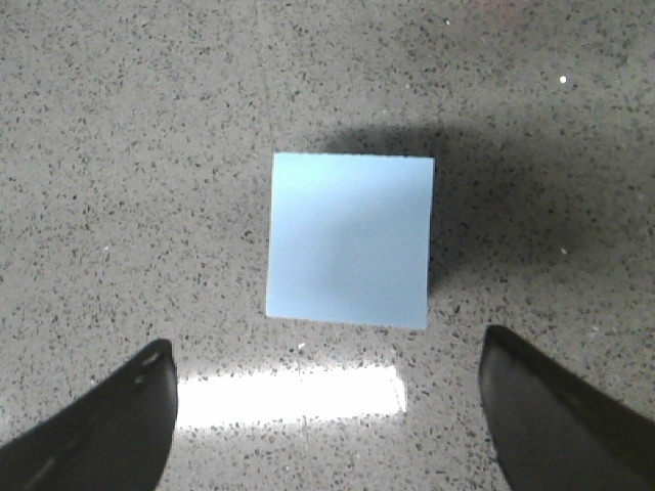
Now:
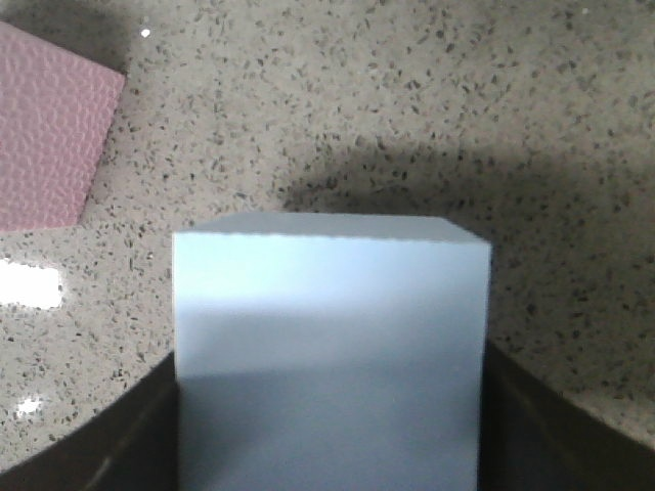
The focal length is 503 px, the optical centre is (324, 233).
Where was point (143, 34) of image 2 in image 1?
out of view
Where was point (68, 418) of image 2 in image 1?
out of view
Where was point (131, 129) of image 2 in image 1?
out of view
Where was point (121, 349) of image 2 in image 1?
out of view
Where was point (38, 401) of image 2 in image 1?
out of view
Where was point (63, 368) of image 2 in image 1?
out of view
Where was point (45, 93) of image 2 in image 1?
out of view
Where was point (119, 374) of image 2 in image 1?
out of view
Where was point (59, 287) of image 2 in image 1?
out of view
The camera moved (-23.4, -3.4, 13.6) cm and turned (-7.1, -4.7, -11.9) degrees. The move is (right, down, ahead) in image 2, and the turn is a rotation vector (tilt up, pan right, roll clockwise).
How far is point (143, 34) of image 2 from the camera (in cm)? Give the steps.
Same point in image 1: out of view, so can't triangulate
Depth by eye ≈ 18.0 cm
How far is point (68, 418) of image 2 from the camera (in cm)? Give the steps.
Same point in image 1: out of view, so can't triangulate
Depth by eye ≈ 19.9 cm
